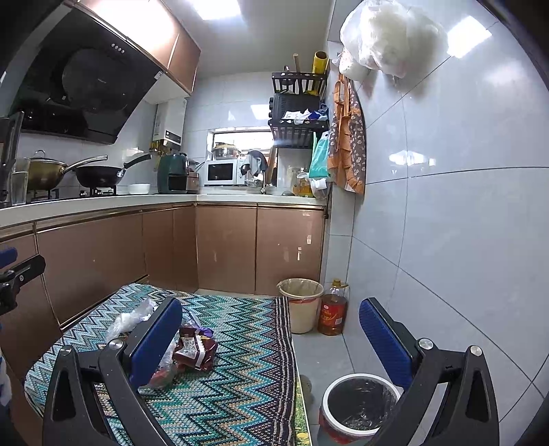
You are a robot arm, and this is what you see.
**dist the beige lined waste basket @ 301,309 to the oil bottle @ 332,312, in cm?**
18.9 cm

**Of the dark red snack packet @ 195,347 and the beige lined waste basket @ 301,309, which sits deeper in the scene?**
the beige lined waste basket

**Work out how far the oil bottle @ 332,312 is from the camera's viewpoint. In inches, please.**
44.9 in

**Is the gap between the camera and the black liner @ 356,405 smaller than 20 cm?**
no

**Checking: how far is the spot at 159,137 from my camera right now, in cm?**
149.3 cm

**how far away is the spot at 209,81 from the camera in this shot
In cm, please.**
177.8 cm

